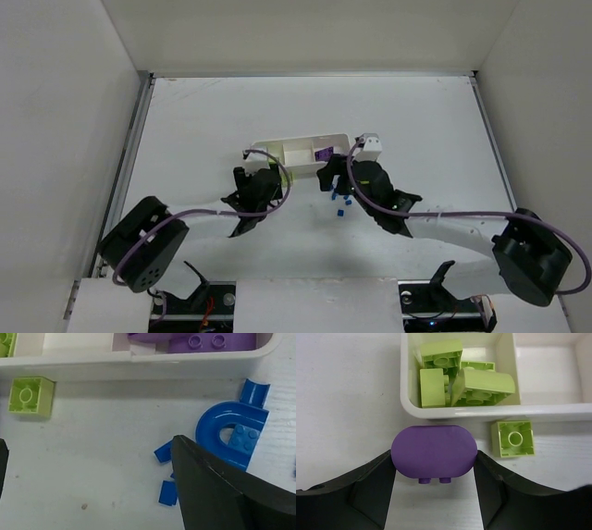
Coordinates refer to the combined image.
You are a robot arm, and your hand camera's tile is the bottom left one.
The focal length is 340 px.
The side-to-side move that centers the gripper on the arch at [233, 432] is 9 cm to the right.
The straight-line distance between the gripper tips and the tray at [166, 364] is 9 cm.
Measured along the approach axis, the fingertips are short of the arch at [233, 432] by 4 cm.
